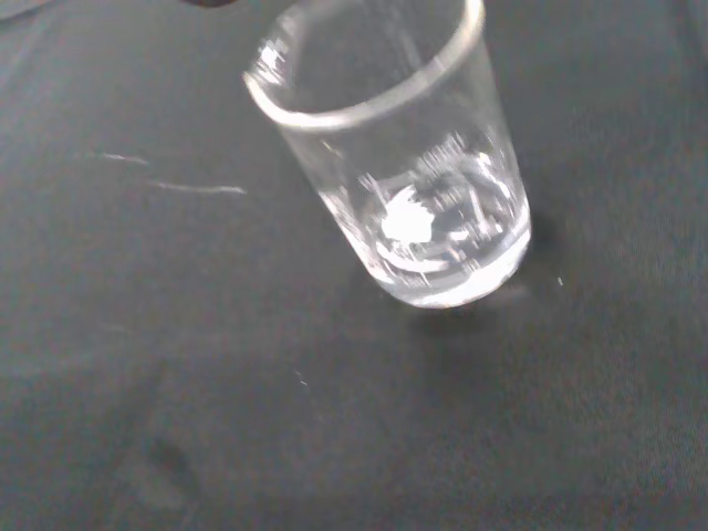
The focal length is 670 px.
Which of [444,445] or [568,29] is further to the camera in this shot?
[568,29]

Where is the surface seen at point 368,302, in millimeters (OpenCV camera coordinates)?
(5, 14, 256)

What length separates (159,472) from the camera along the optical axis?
247 millimetres

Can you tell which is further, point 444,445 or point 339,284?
point 339,284

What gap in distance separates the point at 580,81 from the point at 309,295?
0.469ft

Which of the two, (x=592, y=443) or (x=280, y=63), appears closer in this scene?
(x=592, y=443)

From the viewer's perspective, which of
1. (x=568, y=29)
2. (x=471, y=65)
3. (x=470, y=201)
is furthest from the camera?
(x=568, y=29)

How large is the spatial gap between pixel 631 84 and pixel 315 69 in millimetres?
130

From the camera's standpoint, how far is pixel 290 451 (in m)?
0.23

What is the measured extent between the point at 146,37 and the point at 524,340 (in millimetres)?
353

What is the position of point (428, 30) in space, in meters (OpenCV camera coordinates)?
(0.022, -0.074, 0.212)

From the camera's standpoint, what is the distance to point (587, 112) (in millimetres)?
270

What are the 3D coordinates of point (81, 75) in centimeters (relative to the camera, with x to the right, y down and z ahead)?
(-18.6, -12.9, 46.0)

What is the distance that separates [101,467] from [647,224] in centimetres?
21.7

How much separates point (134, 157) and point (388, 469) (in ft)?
0.81

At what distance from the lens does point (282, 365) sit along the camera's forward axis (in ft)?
0.83

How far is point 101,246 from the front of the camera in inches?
13.46

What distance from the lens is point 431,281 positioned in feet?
0.76

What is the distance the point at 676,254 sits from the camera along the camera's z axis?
22.0 centimetres

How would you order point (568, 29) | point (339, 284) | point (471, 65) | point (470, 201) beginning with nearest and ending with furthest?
1. point (471, 65)
2. point (470, 201)
3. point (339, 284)
4. point (568, 29)

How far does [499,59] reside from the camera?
0.31 metres

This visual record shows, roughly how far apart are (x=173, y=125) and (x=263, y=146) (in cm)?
7.3

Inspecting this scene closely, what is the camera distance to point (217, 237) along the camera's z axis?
0.31 metres
